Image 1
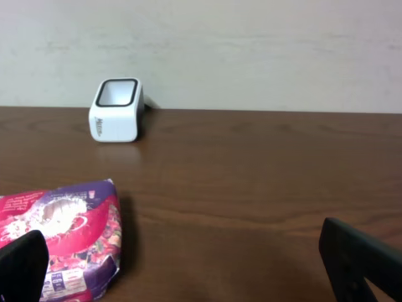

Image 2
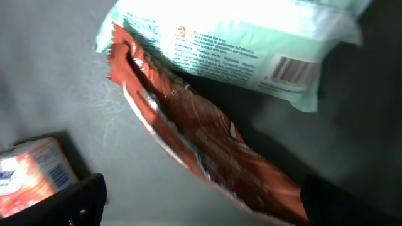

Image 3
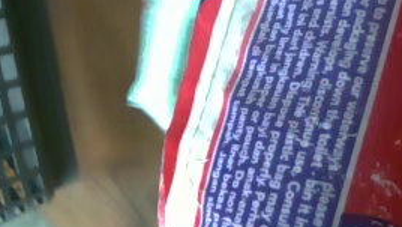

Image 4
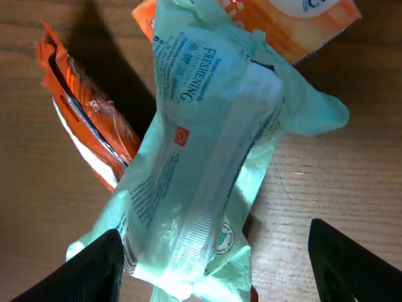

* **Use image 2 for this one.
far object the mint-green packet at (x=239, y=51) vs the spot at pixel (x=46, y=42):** the spot at pixel (x=46, y=42)
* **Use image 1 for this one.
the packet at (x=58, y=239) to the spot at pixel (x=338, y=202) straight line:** 32.4 centimetres
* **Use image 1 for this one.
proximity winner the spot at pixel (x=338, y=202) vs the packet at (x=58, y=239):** the packet at (x=58, y=239)
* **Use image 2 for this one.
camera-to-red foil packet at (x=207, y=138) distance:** 11.4 centimetres
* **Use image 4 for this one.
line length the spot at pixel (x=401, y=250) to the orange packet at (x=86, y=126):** 17.3 centimetres
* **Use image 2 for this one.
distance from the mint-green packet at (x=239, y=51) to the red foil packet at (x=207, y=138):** 4.9 centimetres
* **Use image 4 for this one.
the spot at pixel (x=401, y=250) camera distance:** 13.9 centimetres
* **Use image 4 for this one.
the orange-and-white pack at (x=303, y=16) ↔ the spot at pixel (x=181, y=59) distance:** 4.6 centimetres
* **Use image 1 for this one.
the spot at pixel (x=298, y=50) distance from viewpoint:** 52.6 centimetres
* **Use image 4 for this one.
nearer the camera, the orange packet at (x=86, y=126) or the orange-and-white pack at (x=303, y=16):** the orange-and-white pack
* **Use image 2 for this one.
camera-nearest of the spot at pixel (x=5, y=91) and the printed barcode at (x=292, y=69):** the printed barcode at (x=292, y=69)
